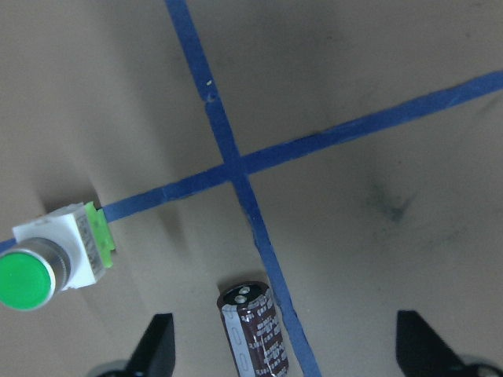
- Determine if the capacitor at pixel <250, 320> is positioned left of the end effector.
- yes
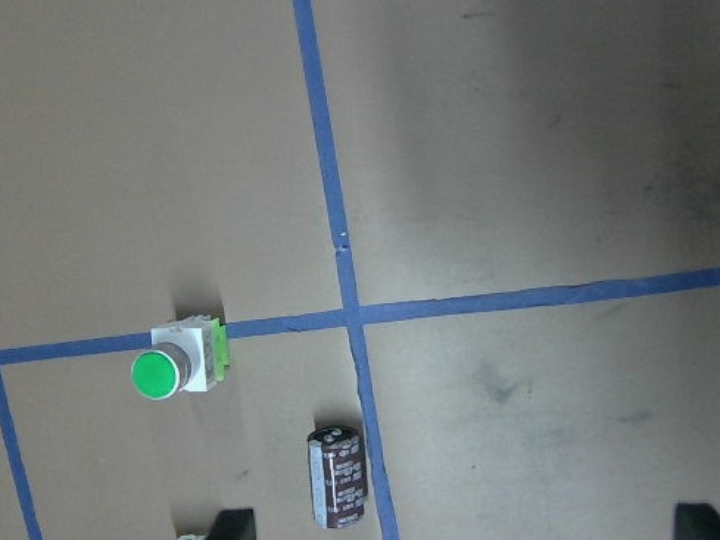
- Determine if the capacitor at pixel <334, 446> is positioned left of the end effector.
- yes
